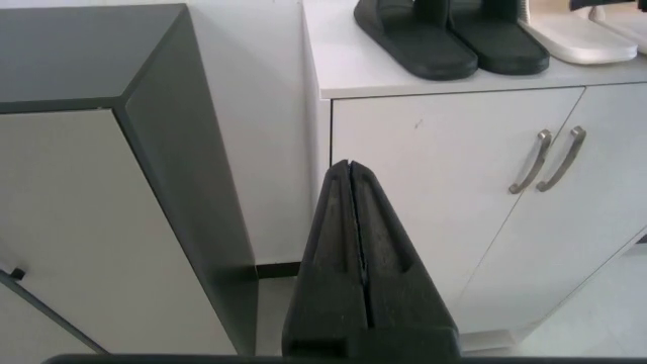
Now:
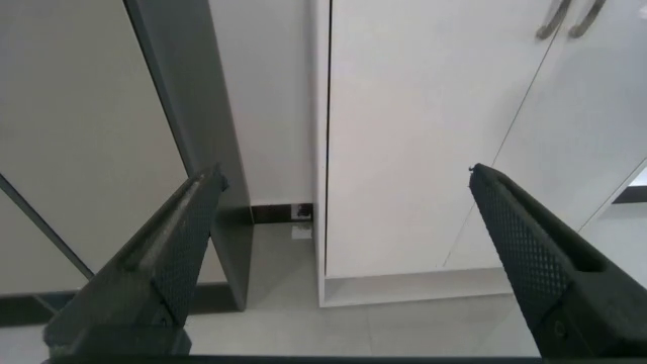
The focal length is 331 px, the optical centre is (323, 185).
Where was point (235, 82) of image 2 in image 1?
[237, 168]
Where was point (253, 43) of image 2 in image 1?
[254, 138]
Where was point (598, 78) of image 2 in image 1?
[567, 211]
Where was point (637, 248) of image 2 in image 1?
[623, 295]
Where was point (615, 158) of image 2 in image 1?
[589, 257]
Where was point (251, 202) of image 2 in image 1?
[256, 261]
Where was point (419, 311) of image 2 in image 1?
out of view
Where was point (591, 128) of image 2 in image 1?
[565, 241]
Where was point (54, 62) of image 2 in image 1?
[81, 225]
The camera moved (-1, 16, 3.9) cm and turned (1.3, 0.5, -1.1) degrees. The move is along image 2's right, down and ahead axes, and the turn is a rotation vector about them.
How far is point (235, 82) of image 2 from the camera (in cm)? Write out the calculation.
Same point in image 1: (237, 168)
Lens distortion: small
With the camera's turn undone = (237, 168) rotated by (-1.3, -0.5, 1.1) degrees = (234, 174)
Parallax in y = 174 - 82 = 92 px
Pixels from centre = 174 - 185 = -11 px
Depth = (focal length * move down - pixels from centre * move ahead) / parallax = (331 * 16 - (-11) * 3.9) / 92 = (5296 - (-42.9)) / 92 = 5338.9 / 92 = 58.0 cm
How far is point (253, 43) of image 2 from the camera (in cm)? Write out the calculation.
Same point in image 1: (254, 138)
Lens distortion: small
With the camera's turn undone = (254, 138) rotated by (-1.3, -0.5, 1.1) degrees = (252, 144)
Parallax in y = 144 - 43 = 101 px
Pixels from centre = 144 - 185 = -41 px
Depth = (focal length * move down - pixels from centre * move ahead) / parallax = (331 * 16 - (-41) * 3.9) / 101 = (5296 - (-159.9)) / 101 = 5455.9 / 101 = 54.0 cm
